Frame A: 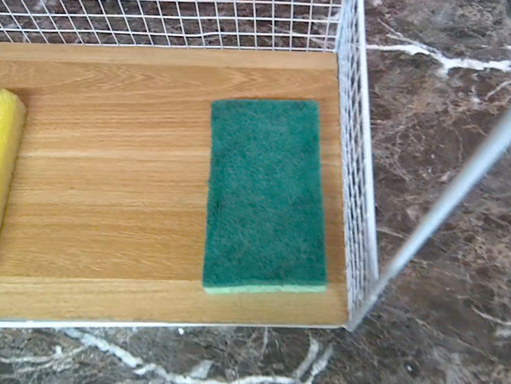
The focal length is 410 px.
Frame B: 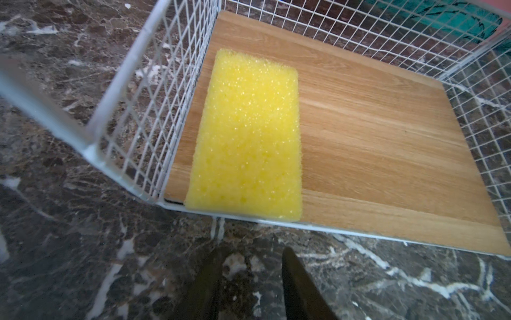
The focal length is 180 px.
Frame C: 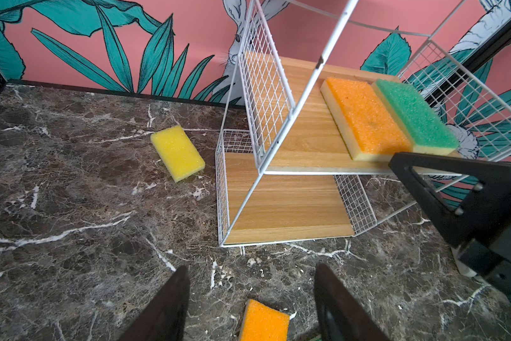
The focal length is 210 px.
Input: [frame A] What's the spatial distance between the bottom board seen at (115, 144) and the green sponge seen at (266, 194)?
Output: 11.6 centimetres.
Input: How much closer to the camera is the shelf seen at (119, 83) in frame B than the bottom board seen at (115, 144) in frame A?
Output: 22.2 centimetres.
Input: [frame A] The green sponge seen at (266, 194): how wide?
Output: 6.8 centimetres.
